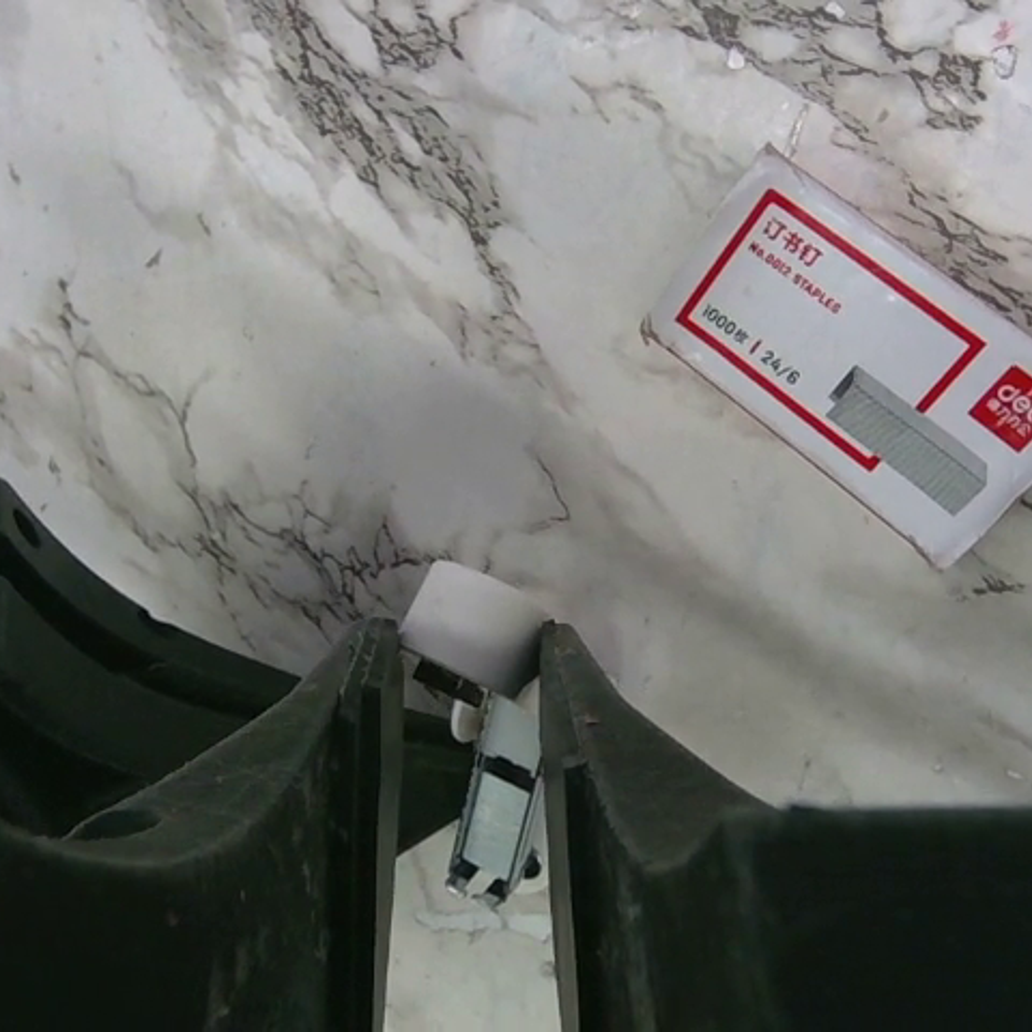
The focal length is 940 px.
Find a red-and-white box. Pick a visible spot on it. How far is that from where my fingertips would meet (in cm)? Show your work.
Where the fingertips would meet: pixel (471, 640), depth ≈ 14.9 cm
Red-and-white box: pixel (906, 388), depth ≈ 15.1 cm
Ahead = object depth − fingertip depth = 15.1 − 14.9 = 0.2 cm
Right of the fingertips ≈ 7.1 cm
Down from the fingertips ≈ -4.1 cm
Straight-line distance = √(ahead² + right² + down²) = √(0.2² + 7.1² + (-4.1)²) = 8.2 cm
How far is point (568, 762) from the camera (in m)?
0.089
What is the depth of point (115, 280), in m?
0.245
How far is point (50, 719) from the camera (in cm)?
13.1
